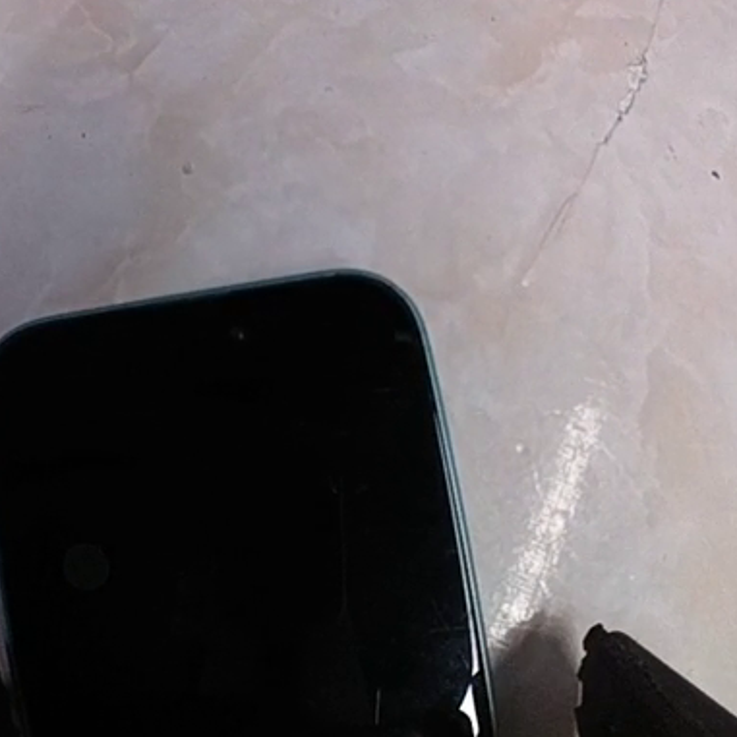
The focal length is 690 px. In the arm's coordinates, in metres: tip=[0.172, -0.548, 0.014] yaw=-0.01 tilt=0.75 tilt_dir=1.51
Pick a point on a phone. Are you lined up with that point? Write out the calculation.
Phone: at (227, 540)
Going straight down, the gripper lands at: (294, 685)
Gap right in the image ≈ -0.009 m
Gap up in the image ≈ 0.022 m
Image right, in the arm's axes = (cos(yaw), sin(yaw)) = (cos(-0.01), sin(-0.01)) = (1.000, -0.010)
Image up, in the arm's axes = (-sin(yaw), cos(yaw)) = (0.010, 1.000)
Move = gap right · image right + gap up · image up = -0.009 · (1.000, -0.010) + 0.022 · (0.010, 1.000) = (-0.009, 0.022) m
Goal = tip + move = (0.172, -0.548) + (-0.009, 0.022) = (0.163, -0.526) m
Distance to move = √((-0.009)² + 0.022²) = 0.024 m
Lined up (within 0.02 m)? 0.024 ≥ 0.02, so no
